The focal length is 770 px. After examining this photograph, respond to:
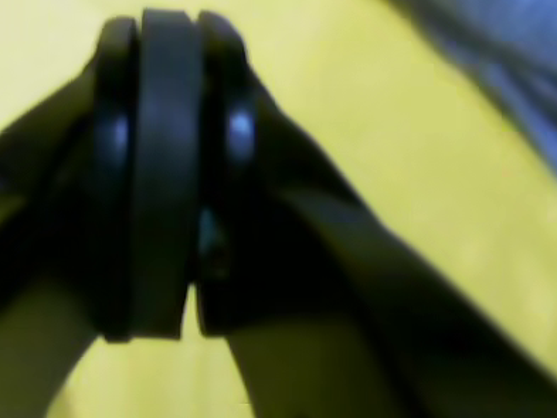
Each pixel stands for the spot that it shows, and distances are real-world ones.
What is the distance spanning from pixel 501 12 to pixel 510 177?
6.3 centimetres

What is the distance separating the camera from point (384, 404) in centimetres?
6.7

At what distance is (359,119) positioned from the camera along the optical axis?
27.4 cm

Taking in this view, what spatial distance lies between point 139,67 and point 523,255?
0.236 meters

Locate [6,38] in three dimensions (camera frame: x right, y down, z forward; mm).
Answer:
(-81, -51, 218)

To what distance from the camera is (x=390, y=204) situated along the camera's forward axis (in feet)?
0.919

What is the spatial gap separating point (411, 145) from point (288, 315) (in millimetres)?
205

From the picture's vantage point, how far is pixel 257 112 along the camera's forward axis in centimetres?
9.7

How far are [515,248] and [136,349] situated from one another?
148mm

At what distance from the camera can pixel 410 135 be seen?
11.16 inches

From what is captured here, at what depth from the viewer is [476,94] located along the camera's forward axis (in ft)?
0.970

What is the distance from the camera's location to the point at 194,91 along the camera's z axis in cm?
9.6

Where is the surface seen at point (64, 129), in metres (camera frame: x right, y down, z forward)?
(-0.027, -0.010, 0.093)

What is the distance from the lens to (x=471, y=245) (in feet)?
0.967

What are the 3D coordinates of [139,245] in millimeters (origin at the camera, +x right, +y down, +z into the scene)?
(-18, 5, 97)

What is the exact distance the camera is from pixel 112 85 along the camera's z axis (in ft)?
0.313

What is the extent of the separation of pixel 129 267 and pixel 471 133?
21.8 cm
